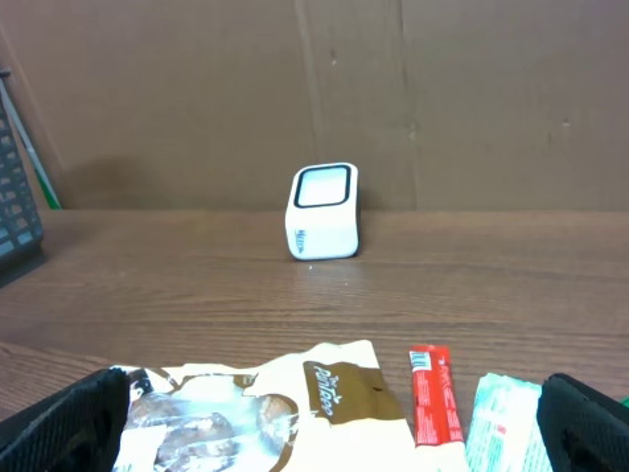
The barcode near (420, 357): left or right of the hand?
right
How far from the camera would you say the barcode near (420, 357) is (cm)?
34.9 centimetres
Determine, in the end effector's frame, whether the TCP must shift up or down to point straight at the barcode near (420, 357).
down
